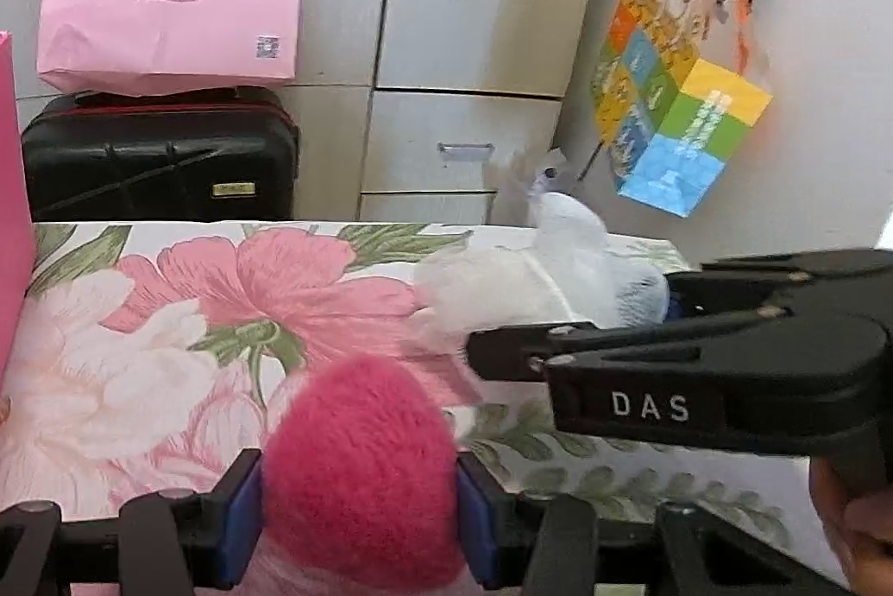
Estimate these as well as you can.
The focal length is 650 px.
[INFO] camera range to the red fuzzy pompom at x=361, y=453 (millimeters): 133
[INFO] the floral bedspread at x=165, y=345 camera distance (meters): 0.247
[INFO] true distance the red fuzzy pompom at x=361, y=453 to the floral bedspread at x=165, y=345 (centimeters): 13.8
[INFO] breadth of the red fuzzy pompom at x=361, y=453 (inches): 1.7
